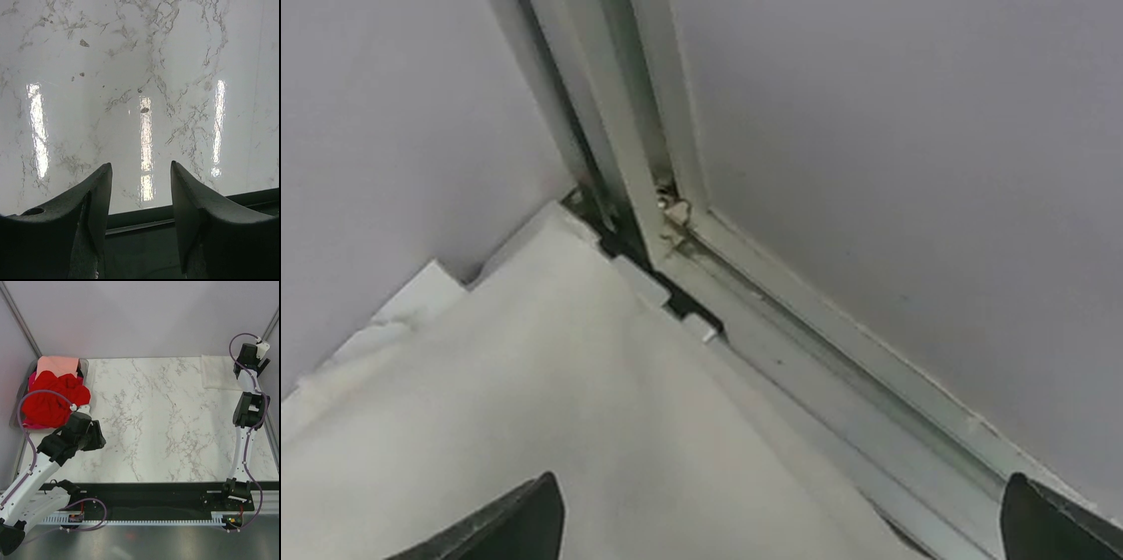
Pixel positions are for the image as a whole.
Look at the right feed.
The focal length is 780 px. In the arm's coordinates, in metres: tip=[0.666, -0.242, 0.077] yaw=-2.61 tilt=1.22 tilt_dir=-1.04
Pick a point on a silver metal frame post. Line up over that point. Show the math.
Silver metal frame post: pixel (615, 91)
Spot straight below the gripper: (784, 546)
Gap right in the image ≈ -0.041 m
Gap up in the image ≈ 0.106 m
Image right, in the arm's axes = (cos(yaw), sin(yaw)) = (cos(-2.61), sin(-2.61)) = (-0.862, -0.507)
Image up, in the arm's axes = (-sin(yaw), cos(yaw)) = (0.507, -0.862)
Move = gap right · image right + gap up · image up = -0.041 · (-0.862, -0.507) + 0.106 · (0.507, -0.862) = (0.089, -0.071) m
Goal = tip + move = (0.666, -0.242) + (0.089, -0.071) = (0.755, -0.313) m
Distance to move = √(0.089² + (-0.071)²) = 0.114 m
Lined up already (within 0.02 m)? 0.114 ≥ 0.02, so no
